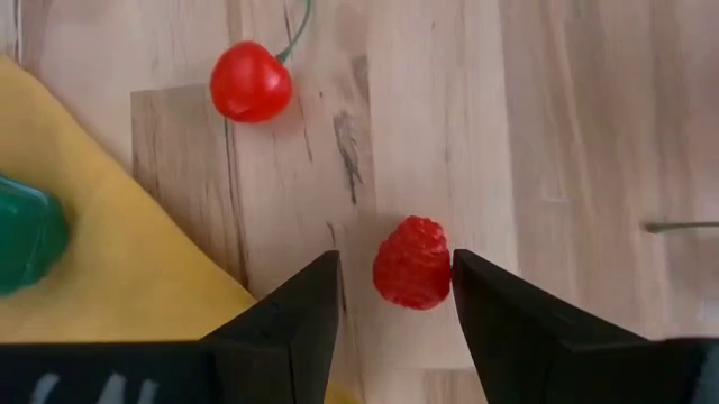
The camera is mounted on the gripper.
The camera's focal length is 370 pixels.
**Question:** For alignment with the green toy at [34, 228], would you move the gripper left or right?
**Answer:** left

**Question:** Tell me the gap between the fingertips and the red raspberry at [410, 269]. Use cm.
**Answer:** 0.5

